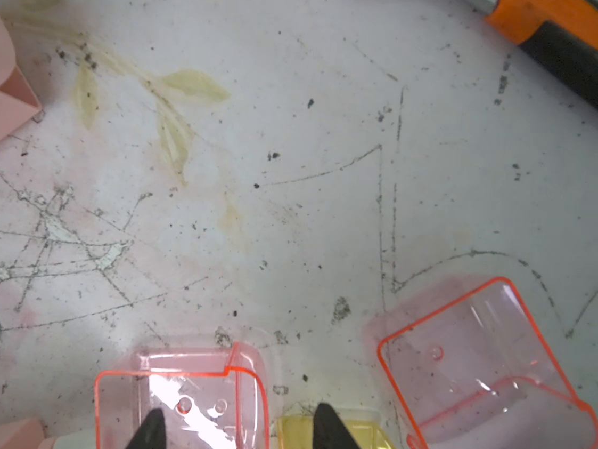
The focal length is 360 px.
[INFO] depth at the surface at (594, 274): 17 centimeters
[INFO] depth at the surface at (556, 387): 17 centimeters
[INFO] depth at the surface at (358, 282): 16 centimeters
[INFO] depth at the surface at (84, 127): 14 centimeters
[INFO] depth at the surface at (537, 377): 17 centimeters
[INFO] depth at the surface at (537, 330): 16 centimeters
